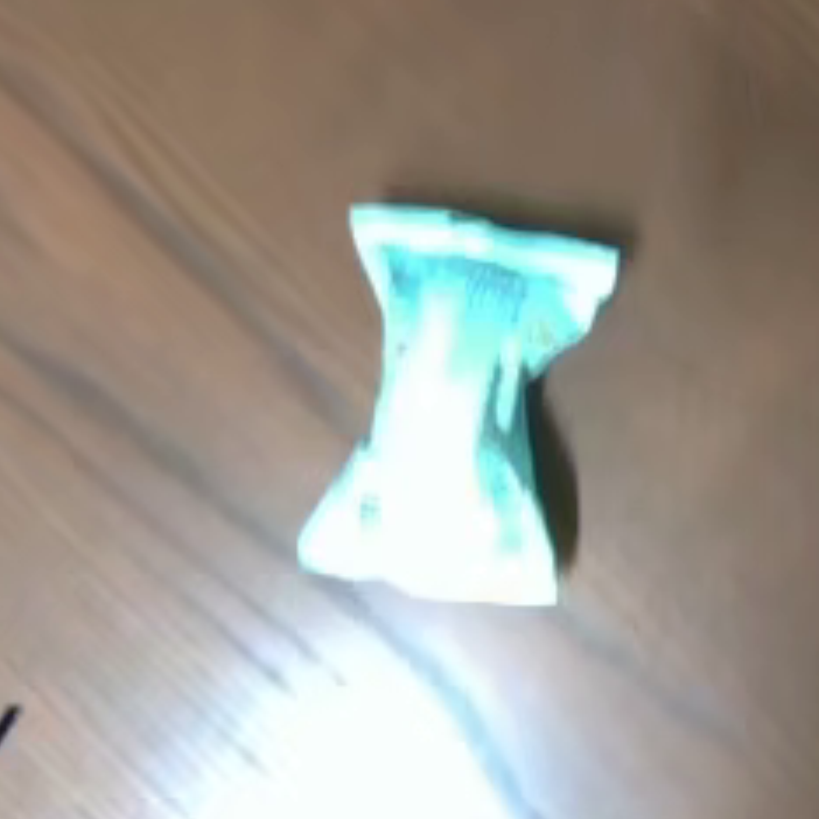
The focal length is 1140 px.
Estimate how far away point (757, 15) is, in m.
0.391
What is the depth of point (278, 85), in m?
0.398
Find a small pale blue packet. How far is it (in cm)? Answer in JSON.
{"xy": [425, 523], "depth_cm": 34.4}
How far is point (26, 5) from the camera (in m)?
0.406
